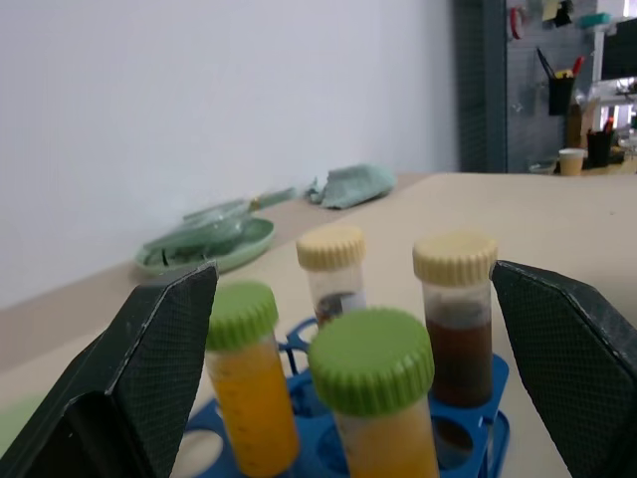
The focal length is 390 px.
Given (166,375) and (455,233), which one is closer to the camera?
(166,375)

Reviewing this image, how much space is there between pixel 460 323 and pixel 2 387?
15.10 inches

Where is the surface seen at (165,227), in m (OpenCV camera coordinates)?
(-0.252, -0.021, 0.646)

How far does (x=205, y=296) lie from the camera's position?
9.2 centimetres

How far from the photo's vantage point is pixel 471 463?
0.15 meters

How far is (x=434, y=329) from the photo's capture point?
0.17 m

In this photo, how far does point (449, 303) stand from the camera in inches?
6.14

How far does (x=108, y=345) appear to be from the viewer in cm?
6.2

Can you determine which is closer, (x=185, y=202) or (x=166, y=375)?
(x=166, y=375)

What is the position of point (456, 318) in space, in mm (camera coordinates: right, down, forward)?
(55, 31, 157)

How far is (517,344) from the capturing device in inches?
3.52

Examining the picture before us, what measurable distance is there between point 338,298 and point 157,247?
400 millimetres

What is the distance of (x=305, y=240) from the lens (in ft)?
0.64

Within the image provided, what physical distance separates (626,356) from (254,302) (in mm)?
109

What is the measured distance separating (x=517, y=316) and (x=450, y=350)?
0.268 ft

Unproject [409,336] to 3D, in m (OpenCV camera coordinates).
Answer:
(0.025, 0.026, 0.107)

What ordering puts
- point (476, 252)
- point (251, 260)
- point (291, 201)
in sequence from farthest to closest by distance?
point (291, 201) > point (251, 260) > point (476, 252)

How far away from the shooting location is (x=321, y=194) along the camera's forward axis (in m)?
0.76

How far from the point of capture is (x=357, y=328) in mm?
115

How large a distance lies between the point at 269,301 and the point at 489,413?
107 mm

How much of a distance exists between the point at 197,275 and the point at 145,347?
26mm

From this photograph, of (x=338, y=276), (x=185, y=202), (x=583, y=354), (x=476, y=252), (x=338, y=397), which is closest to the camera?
(x=583, y=354)

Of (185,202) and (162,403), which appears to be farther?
(185,202)
